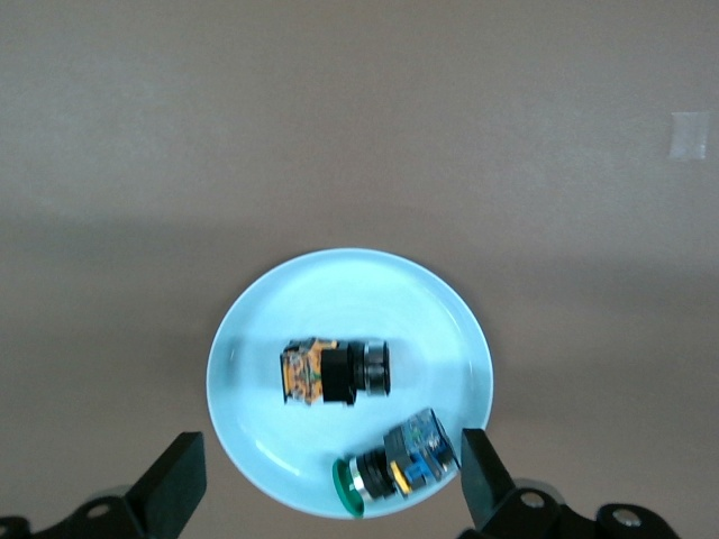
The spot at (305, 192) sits 0.281 meters from the camera.
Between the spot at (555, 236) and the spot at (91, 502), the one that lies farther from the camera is the spot at (555, 236).
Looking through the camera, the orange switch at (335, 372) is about 0.264 meters away.
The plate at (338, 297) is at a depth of 0.289 meters.
